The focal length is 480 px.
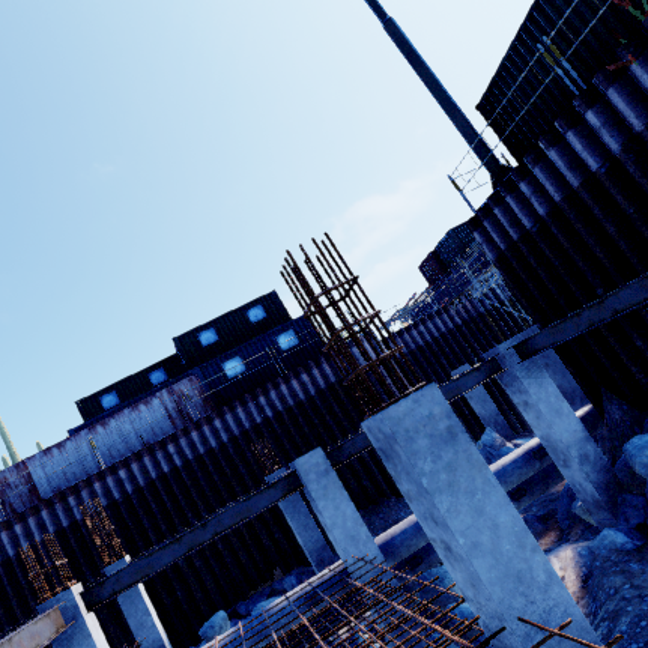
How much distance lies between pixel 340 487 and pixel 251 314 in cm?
1741

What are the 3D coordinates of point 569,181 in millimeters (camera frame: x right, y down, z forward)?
(4816, -2776, 10827)

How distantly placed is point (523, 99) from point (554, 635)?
1239cm

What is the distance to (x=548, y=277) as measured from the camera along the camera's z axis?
12157mm

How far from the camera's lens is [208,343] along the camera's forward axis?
24.3 metres

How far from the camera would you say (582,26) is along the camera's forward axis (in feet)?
35.7

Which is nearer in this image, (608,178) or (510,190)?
(608,178)

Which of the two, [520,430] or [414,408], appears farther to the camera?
[520,430]

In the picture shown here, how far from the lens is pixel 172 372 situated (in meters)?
25.8

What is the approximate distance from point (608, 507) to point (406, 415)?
25.7ft

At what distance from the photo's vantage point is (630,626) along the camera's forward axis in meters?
6.81

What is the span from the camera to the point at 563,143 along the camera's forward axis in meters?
10.7

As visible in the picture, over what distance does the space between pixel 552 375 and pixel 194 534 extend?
13318 millimetres

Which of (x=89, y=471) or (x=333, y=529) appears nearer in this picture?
(x=333, y=529)

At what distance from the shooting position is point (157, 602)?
15.4m

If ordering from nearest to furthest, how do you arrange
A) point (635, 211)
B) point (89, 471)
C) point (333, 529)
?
point (333, 529) → point (635, 211) → point (89, 471)

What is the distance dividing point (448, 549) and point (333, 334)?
7.18 feet

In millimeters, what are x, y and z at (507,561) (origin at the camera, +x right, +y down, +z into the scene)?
(1508, 2010, 4063)

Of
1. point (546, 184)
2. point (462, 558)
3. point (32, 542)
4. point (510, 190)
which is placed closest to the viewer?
point (462, 558)

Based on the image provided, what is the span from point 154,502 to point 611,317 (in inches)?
593

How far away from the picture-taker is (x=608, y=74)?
945 centimetres

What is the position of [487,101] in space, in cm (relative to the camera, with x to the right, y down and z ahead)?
(411, -567, 1395)

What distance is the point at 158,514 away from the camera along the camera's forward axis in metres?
16.4
